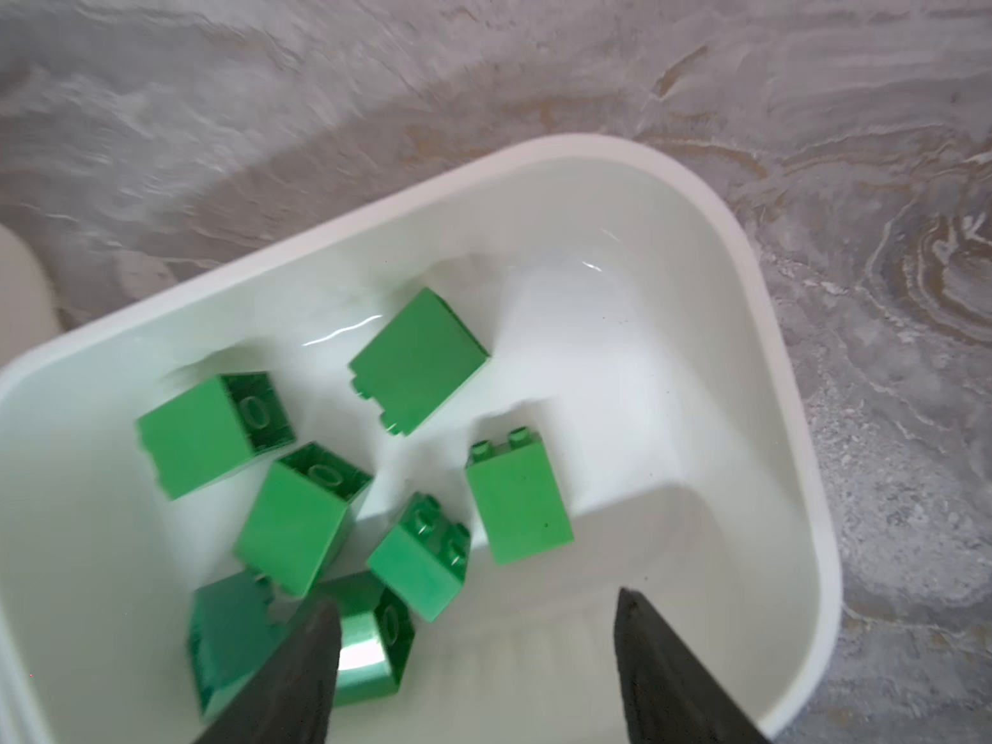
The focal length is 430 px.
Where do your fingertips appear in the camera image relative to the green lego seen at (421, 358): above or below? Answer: below
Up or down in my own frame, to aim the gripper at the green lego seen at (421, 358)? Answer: up
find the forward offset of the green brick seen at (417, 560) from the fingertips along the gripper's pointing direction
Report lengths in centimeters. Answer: 4.7 cm
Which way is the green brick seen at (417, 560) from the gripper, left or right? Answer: left
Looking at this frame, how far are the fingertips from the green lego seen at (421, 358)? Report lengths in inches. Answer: 3.1 in
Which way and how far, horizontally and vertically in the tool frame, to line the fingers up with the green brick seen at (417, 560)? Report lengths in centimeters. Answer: left by 1.8 cm, down by 3.6 cm
